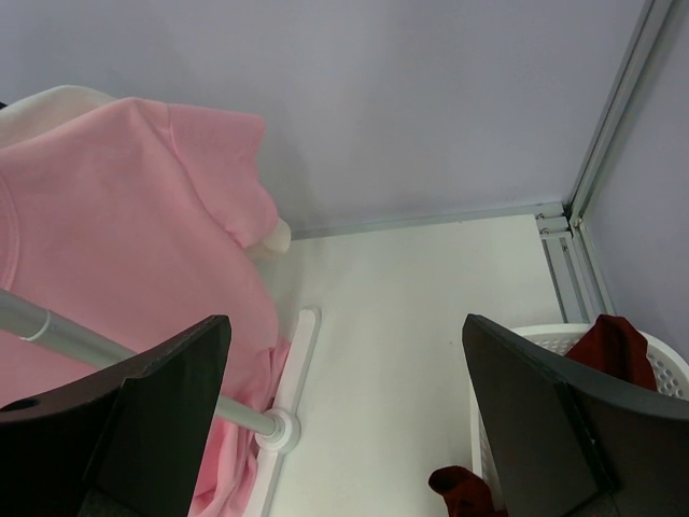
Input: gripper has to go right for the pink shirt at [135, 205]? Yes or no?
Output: no
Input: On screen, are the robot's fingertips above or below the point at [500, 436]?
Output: above
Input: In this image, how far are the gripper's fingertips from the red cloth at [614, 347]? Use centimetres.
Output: approximately 43.9 centimetres
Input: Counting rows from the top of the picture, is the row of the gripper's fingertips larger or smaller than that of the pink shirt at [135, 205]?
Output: larger
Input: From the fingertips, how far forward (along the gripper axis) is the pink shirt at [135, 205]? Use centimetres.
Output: approximately 17.4 centimetres
